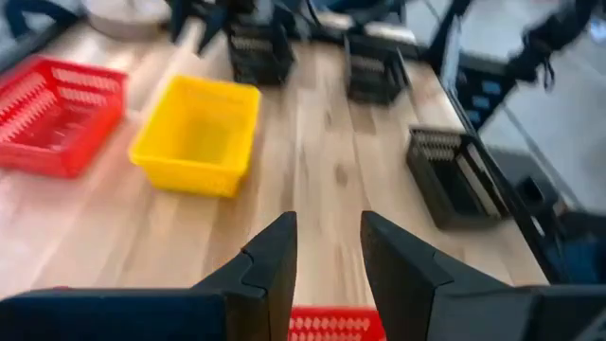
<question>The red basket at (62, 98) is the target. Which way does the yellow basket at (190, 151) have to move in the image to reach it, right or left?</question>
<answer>left</answer>
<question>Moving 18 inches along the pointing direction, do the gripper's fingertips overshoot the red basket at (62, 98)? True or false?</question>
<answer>True</answer>
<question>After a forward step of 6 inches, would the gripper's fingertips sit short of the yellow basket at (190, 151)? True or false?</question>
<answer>True</answer>
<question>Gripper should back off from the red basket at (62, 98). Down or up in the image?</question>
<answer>down</answer>
